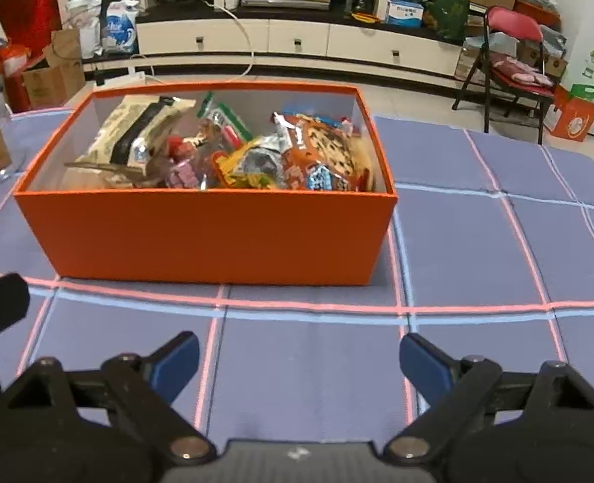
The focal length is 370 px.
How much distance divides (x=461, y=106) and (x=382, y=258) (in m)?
1.42

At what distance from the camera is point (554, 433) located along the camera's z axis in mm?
50

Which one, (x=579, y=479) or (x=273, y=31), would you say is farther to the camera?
(x=273, y=31)

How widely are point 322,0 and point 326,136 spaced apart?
4.530 ft

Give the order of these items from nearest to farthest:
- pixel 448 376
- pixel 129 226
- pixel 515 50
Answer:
pixel 448 376
pixel 129 226
pixel 515 50

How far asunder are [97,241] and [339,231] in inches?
7.28

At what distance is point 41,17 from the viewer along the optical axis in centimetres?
120.1

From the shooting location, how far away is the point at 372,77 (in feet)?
4.81

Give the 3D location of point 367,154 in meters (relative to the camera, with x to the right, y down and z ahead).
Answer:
(0.060, -0.074, 0.309)

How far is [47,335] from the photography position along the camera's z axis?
0.26 meters

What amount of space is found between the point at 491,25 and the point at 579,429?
1545mm

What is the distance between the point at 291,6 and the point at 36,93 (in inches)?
45.37

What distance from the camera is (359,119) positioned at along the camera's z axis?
343mm

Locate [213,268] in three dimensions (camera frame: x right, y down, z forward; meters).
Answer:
(-0.066, 0.022, 0.292)

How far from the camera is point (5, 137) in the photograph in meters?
0.37

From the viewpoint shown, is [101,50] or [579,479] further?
[101,50]

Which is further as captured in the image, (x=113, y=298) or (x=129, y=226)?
(x=113, y=298)

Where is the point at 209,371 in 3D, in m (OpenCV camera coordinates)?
(-0.064, 0.095, 0.258)

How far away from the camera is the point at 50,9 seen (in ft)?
4.02

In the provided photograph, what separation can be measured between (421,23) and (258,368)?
5.039 ft

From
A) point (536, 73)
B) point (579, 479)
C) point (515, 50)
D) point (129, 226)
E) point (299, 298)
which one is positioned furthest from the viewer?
point (515, 50)

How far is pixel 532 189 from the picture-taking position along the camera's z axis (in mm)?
437

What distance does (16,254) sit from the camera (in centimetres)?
31.2
